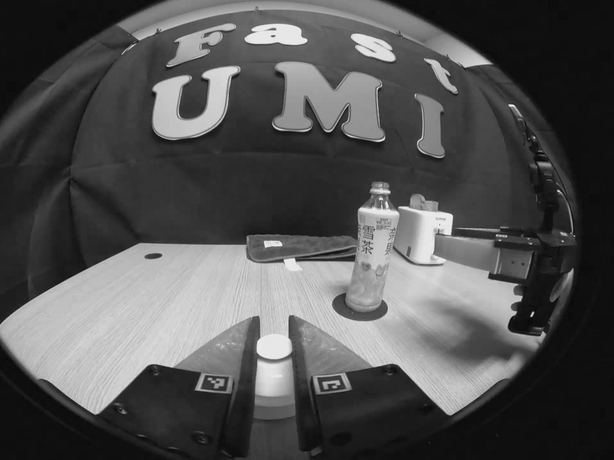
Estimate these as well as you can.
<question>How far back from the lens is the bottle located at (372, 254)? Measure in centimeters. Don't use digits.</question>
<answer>twenty-nine centimetres</answer>
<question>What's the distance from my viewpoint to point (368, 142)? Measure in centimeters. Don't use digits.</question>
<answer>fifty-nine centimetres</answer>
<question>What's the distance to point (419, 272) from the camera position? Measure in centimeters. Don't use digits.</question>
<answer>forty-eight centimetres</answer>
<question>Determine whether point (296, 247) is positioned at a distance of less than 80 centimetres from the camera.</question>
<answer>yes</answer>
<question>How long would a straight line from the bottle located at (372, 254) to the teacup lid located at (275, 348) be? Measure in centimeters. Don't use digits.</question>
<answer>twenty-two centimetres</answer>
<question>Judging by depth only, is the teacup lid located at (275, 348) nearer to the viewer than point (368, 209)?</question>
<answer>yes</answer>
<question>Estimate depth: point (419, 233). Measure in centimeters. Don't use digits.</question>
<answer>fifty-three centimetres</answer>
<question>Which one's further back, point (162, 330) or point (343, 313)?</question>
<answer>point (343, 313)</answer>
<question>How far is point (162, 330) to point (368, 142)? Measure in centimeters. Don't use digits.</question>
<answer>seventy-four centimetres</answer>
